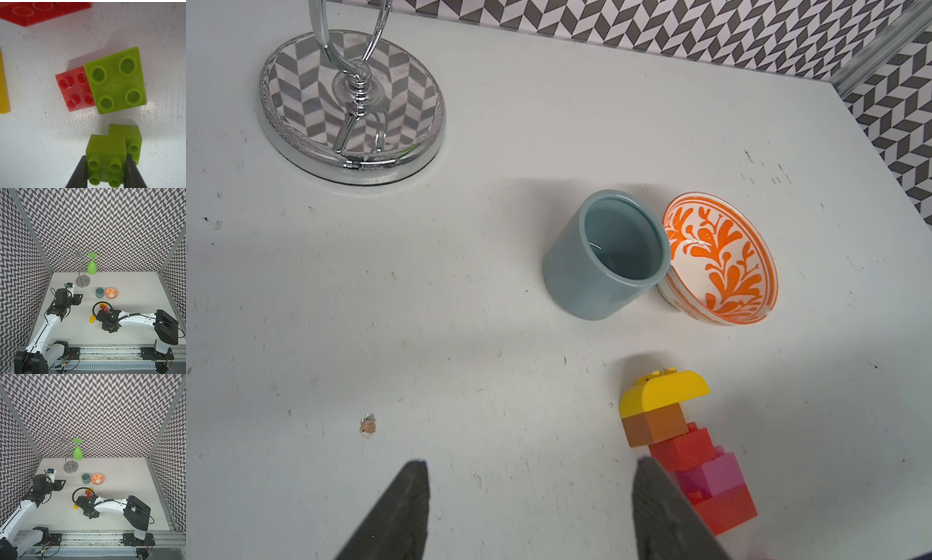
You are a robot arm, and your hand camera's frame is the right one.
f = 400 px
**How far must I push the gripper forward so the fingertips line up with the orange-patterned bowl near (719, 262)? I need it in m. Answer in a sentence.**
I'd say 0.273m.

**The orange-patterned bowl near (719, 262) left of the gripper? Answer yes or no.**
no

